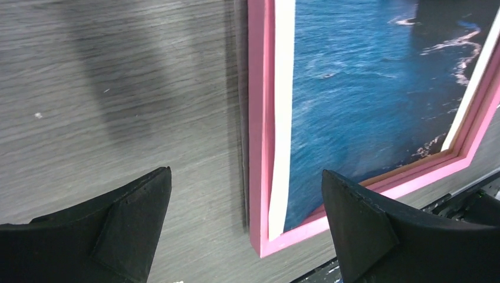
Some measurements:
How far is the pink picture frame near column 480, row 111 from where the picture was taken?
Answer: Around 0.321 m
